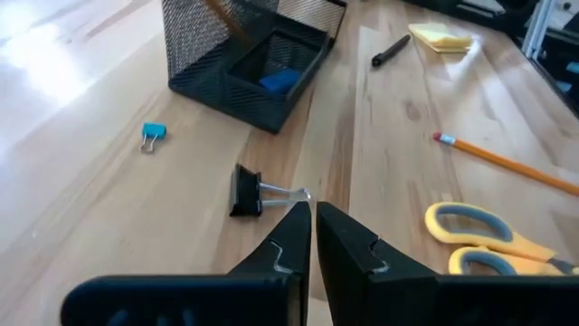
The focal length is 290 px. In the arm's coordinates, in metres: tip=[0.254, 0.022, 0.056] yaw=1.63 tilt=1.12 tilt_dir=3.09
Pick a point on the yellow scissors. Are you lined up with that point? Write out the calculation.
Yellow scissors: at (523, 258)
Where the gripper would land if lowered straight down: (279, 296)
Error right in the image: about 0.180 m
Error up in the image: about 0.035 m
Image right, in the arm's axes = (cos(yaw), sin(yaw)) = (cos(1.63), sin(1.63)) = (-0.059, 0.998)
Image up, in the arm's axes = (-sin(yaw), cos(yaw)) = (-0.998, -0.059)
Move = error right * image right + error up * image up = 0.180 * (-0.059, 0.998) + 0.035 * (-0.998, -0.059) = (-0.046, 0.178) m
Goal = tip + move = (0.254, 0.022) + (-0.046, 0.178) = (0.208, 0.200) m
Length of the move = sqrt((-0.046)^2 + 0.178^2) = 0.184 m
Lined up (within 0.02 m)? 0.184 >= 0.02, so no
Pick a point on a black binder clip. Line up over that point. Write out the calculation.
Black binder clip: at (246, 203)
Where the gripper would land if lowered straight down: (279, 296)
Error right in the image: about -0.026 m
Error up in the image: about 0.054 m
Image right, in the arm's axes = (cos(yaw), sin(yaw)) = (cos(1.63), sin(1.63)) = (-0.059, 0.998)
Image up, in the arm's axes = (-sin(yaw), cos(yaw)) = (-0.998, -0.059)
Move = error right * image right + error up * image up = -0.026 * (-0.059, 0.998) + 0.054 * (-0.998, -0.059) = (-0.052, -0.029) m
Goal = tip + move = (0.254, 0.022) + (-0.052, -0.029) = (0.202, -0.007) m
Length of the move = sqrt((-0.052)^2 + (-0.029)^2) = 0.060 m
Lined up already (within 0.02 m)? 0.060 >= 0.02, so no
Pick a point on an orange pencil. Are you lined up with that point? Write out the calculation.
Orange pencil: at (447, 139)
Where the gripper would land if lowered straight down: (279, 296)
Error right in the image: about 0.169 m
Error up in the image: about 0.164 m
Image right, in the arm's axes = (cos(yaw), sin(yaw)) = (cos(1.63), sin(1.63)) = (-0.059, 0.998)
Image up, in the arm's axes = (-sin(yaw), cos(yaw)) = (-0.998, -0.059)
Move = error right * image right + error up * image up = 0.169 * (-0.059, 0.998) + 0.164 * (-0.998, -0.059) = (-0.174, 0.159) m
Goal = tip + move = (0.254, 0.022) + (-0.174, 0.159) = (0.080, 0.181) m
Length of the move = sqrt((-0.174)^2 + 0.159^2) = 0.236 m
Lined up (within 0.02 m)? 0.236 >= 0.02, so no
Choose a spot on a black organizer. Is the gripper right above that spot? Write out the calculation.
Black organizer: at (300, 32)
Where the gripper would land if lowered straight down: (279, 296)
Error right in the image: about 0.011 m
Error up in the image: about 0.286 m
Image right, in the arm's axes = (cos(yaw), sin(yaw)) = (cos(1.63), sin(1.63)) = (-0.059, 0.998)
Image up, in the arm's axes = (-sin(yaw), cos(yaw)) = (-0.998, -0.059)
Move = error right * image right + error up * image up = 0.011 * (-0.059, 0.998) + 0.286 * (-0.998, -0.059) = (-0.286, -0.006) m
Goal = tip + move = (0.254, 0.022) + (-0.286, -0.006) = (-0.032, 0.016) m
Length of the move = sqrt((-0.286)^2 + (-0.006)^2) = 0.286 m
Lined up (within 0.02 m)? 0.286 >= 0.02, so no
